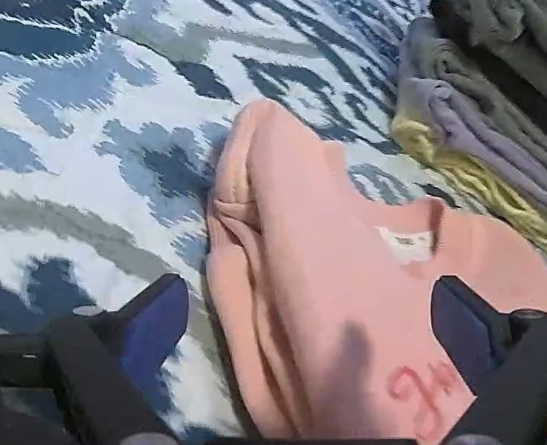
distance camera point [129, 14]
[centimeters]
That's 28.9 centimeters.
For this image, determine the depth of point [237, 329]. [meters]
Depth: 0.192 meters.
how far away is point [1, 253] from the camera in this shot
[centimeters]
Roughly 16.3 centimeters.
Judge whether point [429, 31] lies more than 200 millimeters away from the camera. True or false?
true
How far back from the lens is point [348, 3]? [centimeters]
56.0 centimeters.
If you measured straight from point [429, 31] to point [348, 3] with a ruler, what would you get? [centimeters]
approx 14.9 centimeters
